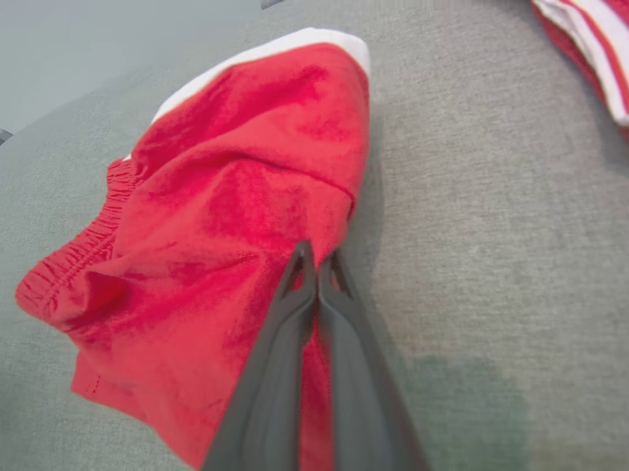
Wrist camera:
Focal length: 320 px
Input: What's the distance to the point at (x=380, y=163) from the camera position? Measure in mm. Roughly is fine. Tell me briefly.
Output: Close to 162 millimetres.
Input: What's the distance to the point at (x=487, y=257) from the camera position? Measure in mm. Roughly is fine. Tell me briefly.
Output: Close to 126 millimetres.
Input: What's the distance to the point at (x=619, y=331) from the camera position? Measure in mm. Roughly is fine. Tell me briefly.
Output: Close to 102 millimetres.
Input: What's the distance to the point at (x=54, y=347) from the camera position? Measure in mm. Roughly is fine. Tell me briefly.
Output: Close to 212 millimetres.
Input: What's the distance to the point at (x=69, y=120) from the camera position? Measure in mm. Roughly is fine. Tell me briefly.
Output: Close to 383 millimetres.
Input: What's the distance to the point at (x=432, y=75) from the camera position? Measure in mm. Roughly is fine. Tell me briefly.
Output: Close to 173 millimetres.
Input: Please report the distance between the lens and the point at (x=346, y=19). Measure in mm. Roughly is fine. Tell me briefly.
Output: Looks like 234 millimetres.
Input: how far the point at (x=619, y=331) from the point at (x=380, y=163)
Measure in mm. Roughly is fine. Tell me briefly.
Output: Best guess: 113 millimetres.
